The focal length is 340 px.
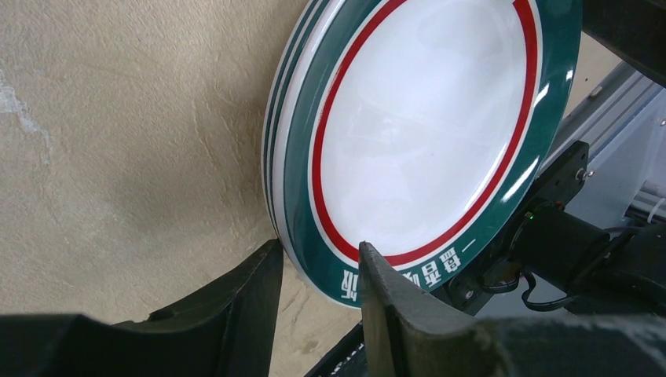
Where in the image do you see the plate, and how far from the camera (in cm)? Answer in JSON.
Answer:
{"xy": [424, 126], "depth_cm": 18.6}

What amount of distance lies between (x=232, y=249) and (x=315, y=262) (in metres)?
0.044

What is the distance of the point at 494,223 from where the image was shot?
234mm

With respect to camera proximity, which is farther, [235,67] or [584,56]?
[584,56]

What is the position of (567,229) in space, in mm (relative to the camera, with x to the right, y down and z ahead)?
(195, 34, 284)

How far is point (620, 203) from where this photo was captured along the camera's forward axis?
50.1cm

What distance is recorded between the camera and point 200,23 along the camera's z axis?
0.389 ft

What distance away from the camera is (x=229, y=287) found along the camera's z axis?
3.55 inches

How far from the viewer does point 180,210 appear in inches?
5.71

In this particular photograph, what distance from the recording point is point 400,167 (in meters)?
0.190

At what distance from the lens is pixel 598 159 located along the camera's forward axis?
14.71 inches

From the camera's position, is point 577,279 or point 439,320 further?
point 577,279

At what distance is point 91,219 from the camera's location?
12.7 centimetres

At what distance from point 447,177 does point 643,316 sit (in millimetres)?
160

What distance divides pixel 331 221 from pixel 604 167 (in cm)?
39.5

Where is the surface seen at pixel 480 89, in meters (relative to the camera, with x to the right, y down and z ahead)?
(0.082, -0.058, 0.193)

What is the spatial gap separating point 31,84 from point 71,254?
0.209ft

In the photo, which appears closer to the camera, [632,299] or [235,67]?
[235,67]
